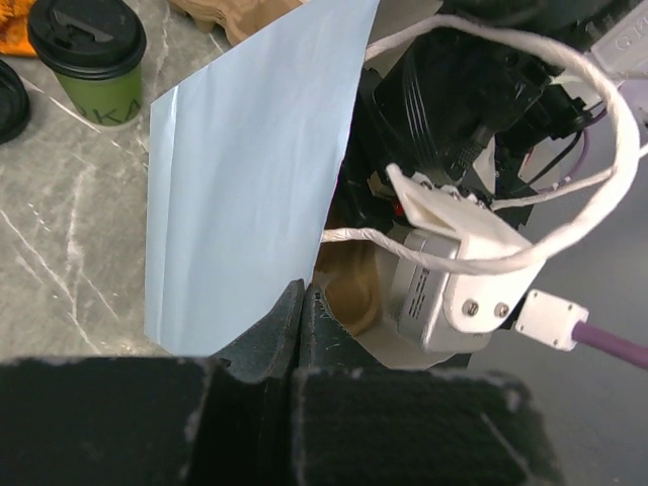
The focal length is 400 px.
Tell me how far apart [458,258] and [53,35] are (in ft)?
1.177

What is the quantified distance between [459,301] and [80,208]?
392 millimetres

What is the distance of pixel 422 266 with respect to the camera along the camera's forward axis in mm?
141

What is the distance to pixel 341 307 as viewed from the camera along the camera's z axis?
27.4 centimetres

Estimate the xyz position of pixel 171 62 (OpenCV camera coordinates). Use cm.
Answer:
(-18.2, -22.1, 47.3)

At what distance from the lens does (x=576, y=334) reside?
0.469ft

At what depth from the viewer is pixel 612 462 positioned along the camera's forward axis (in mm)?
470

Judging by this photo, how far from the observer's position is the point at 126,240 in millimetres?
397

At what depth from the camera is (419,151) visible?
0.566ft

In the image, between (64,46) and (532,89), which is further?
(64,46)

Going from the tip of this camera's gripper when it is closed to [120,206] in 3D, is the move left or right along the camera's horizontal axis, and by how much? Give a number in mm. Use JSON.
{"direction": "left", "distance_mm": 202}

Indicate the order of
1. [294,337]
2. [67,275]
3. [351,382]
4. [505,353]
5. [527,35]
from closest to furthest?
[351,382]
[294,337]
[527,35]
[67,275]
[505,353]

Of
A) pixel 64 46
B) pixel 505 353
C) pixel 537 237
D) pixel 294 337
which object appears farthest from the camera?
pixel 537 237

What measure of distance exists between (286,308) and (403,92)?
112 millimetres

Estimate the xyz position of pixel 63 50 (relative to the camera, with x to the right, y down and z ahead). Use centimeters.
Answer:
(-20.5, -15.5, 31.0)

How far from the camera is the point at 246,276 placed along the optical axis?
0.187 metres

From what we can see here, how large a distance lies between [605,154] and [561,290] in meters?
0.298

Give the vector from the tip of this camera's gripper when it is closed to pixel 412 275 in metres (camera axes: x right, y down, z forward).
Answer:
(0.039, -0.007, -0.005)

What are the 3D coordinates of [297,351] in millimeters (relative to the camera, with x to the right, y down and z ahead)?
(-6, 23, 87)

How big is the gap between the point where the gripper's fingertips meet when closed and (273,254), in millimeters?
29

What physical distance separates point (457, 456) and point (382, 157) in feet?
0.490

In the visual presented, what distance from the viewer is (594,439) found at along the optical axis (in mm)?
474

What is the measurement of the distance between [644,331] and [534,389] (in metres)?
0.229

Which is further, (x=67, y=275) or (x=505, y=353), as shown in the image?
(x=505, y=353)

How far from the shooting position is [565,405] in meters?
0.478

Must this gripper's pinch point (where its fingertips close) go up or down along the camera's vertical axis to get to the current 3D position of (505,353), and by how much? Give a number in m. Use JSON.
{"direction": "down", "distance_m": 0.115}

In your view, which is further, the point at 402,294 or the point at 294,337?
the point at 402,294
